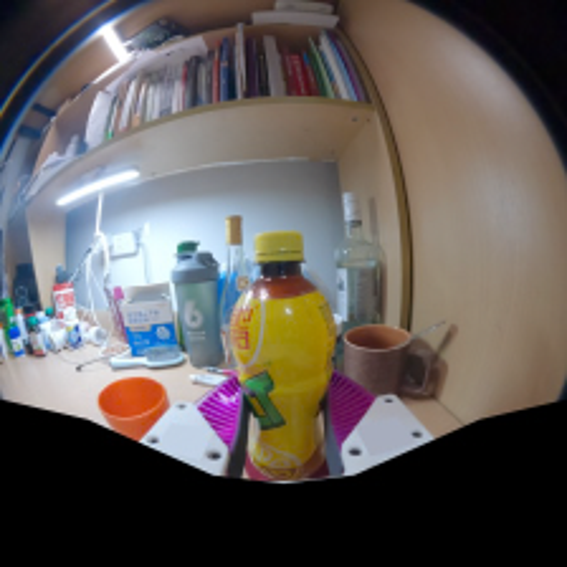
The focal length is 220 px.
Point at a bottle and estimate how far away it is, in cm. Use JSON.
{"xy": [282, 327], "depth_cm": 9.2}
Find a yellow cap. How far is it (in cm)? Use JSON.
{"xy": [269, 246], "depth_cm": 10.2}
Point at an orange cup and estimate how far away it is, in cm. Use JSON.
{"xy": [130, 406], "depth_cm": 16.0}
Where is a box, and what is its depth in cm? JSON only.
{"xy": [145, 310], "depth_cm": 41.1}
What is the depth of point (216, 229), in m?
0.653
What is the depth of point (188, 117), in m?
0.265
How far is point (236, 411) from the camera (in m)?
0.092
